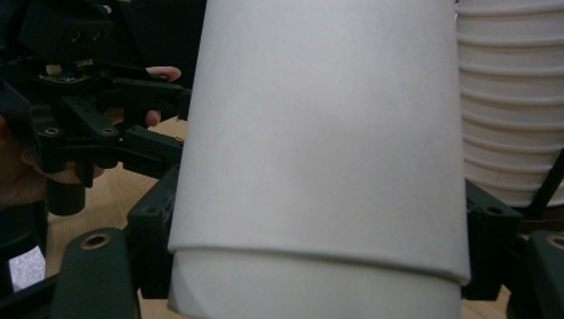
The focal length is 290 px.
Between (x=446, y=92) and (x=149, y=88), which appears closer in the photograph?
(x=446, y=92)

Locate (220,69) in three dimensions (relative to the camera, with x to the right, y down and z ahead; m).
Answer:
(-0.014, -0.020, 0.065)

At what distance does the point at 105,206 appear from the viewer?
0.300 meters

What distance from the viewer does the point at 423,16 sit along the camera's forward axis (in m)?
0.063

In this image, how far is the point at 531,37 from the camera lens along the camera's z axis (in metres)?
0.136

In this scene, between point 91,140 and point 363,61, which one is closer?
point 363,61

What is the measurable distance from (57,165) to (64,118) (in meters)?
0.039

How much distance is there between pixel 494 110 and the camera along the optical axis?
16.2 cm

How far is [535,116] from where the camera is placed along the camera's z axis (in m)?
0.151

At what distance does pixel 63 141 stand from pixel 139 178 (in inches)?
8.74

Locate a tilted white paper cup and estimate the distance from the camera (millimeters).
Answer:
(319,133), 55 millimeters

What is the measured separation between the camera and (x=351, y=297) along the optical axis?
51 millimetres

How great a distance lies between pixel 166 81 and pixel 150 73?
0.013m

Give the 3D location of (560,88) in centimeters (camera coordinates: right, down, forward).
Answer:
(13.6, -3.5, 14.0)

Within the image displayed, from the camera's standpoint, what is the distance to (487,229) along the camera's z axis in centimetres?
6.7

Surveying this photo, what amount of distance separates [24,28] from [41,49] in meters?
0.012

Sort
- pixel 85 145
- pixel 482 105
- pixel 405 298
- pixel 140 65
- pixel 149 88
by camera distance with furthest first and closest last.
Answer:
pixel 140 65, pixel 149 88, pixel 482 105, pixel 85 145, pixel 405 298

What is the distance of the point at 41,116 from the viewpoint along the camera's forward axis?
130mm
